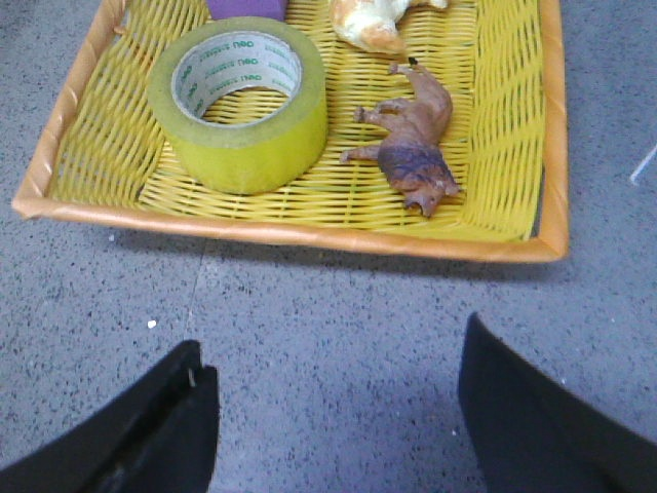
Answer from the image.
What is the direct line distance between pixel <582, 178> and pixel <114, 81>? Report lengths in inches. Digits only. 12.4
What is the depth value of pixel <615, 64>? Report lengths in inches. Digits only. 15.3
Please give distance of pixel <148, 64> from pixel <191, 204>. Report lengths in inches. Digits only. 4.3
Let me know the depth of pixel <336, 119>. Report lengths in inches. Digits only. 14.2
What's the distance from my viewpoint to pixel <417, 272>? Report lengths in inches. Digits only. 12.4
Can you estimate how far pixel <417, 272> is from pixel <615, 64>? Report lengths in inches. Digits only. 9.3
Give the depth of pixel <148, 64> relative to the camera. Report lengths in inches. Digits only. 14.1
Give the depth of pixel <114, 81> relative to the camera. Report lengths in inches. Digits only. 12.9
